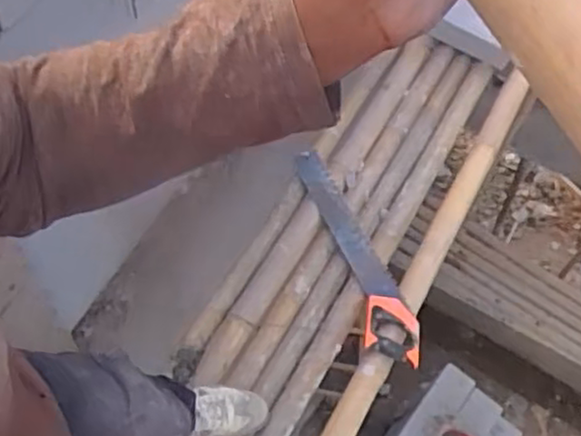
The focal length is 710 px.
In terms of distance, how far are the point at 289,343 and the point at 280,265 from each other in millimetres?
175

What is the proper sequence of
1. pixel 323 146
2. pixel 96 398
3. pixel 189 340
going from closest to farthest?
pixel 96 398 → pixel 189 340 → pixel 323 146

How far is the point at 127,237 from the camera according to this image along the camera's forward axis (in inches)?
60.43

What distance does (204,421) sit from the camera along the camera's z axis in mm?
1300

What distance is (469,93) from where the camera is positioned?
1801 mm

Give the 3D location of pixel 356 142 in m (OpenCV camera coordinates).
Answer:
(0.155, -0.178, 1.668)

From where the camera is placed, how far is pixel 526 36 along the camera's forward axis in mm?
349

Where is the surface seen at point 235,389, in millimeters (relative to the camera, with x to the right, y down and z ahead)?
(-106, 330, 1358)

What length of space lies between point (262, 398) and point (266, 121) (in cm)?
108.3

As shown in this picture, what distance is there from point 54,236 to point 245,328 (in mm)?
422

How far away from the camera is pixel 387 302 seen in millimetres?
1485

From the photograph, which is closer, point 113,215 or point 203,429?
point 203,429

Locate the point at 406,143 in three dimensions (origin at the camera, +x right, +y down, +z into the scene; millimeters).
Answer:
(276, -176, 1690)

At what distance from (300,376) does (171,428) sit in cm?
57.2

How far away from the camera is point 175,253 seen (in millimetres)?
1597

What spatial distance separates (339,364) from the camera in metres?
1.44

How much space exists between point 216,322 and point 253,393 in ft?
0.57

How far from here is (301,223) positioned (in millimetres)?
1568

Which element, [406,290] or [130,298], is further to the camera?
[130,298]

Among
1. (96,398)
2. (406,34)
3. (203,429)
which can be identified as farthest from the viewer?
(203,429)

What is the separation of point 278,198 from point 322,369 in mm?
396

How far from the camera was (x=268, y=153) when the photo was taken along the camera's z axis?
1624 mm
